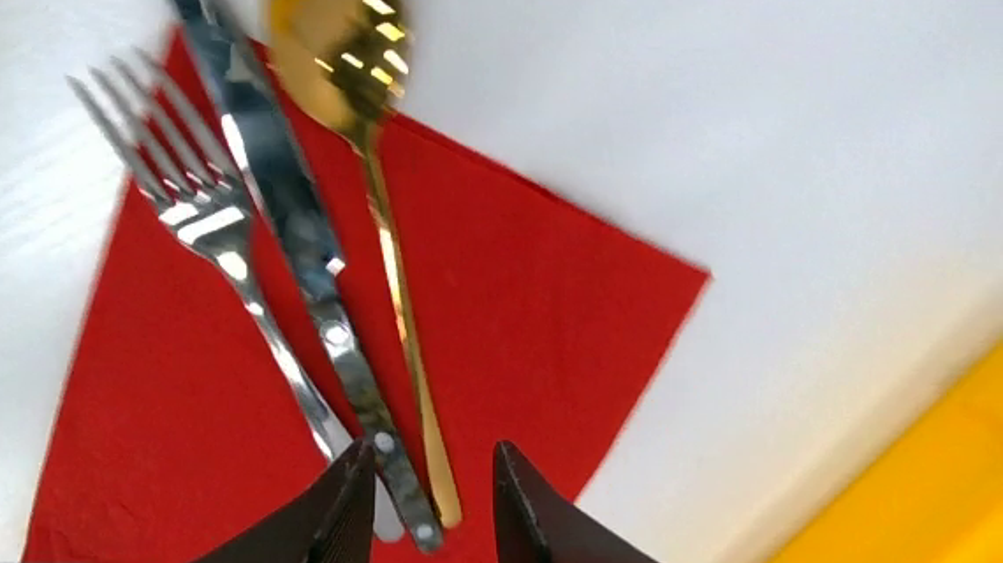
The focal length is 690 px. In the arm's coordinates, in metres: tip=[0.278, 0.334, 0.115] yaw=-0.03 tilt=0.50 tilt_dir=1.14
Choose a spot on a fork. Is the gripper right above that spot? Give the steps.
Fork: at (199, 196)
Spot straight below the gripper: (376, 312)
Gap right in the picture ≈ -0.052 m
Gap up in the picture ≈ 0.040 m
Picture right, in the arm's axes = (cos(yaw), sin(yaw)) = (cos(-0.03), sin(-0.03)) = (1.000, -0.030)
Picture up, in the arm's axes = (-sin(yaw), cos(yaw)) = (0.030, 1.000)
Move = gap right * picture right + gap up * picture up = -0.052 * (1.000, -0.030) + 0.040 * (0.030, 1.000) = (-0.051, 0.042) m
Target = tip + move = (0.278, 0.334) + (-0.051, 0.042) = (0.227, 0.376) m
Length of the move = sqrt((-0.051)^2 + 0.042^2) = 0.066 m
Lined up (within 0.02 m)? 0.066 >= 0.02, so no
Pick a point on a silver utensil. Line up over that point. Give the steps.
Silver utensil: at (266, 150)
Spot straight below the gripper: (376, 312)
Gap right in the picture ≈ -0.032 m
Gap up in the picture ≈ 0.053 m
Picture right, in the arm's axes = (cos(yaw), sin(yaw)) = (cos(-0.03), sin(-0.03)) = (1.000, -0.030)
Picture up, in the arm's axes = (-sin(yaw), cos(yaw)) = (0.030, 1.000)
Move = gap right * picture right + gap up * picture up = -0.032 * (1.000, -0.030) + 0.053 * (0.030, 1.000) = (-0.030, 0.054) m
Target = tip + move = (0.278, 0.334) + (-0.030, 0.054) = (0.248, 0.388) m
Length of the move = sqrt((-0.030)^2 + 0.054^2) = 0.062 m
Lined up to begin with (within 0.02 m)? 0.062 >= 0.02, so no
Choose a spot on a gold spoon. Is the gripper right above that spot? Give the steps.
Gold spoon: at (340, 37)
Spot straight below the gripper: (376, 312)
Gap right in the picture ≈ -0.011 m
Gap up in the picture ≈ 0.084 m
Picture right, in the arm's axes = (cos(yaw), sin(yaw)) = (cos(-0.03), sin(-0.03)) = (1.000, -0.030)
Picture up, in the arm's axes = (-sin(yaw), cos(yaw)) = (0.030, 1.000)
Move = gap right * picture right + gap up * picture up = -0.011 * (1.000, -0.030) + 0.084 * (0.030, 1.000) = (-0.008, 0.084) m
Target = tip + move = (0.278, 0.334) + (-0.008, 0.084) = (0.270, 0.418) m
Length of the move = sqrt((-0.008)^2 + 0.084^2) = 0.084 m
Lined up (within 0.02 m)? 0.084 >= 0.02, so no
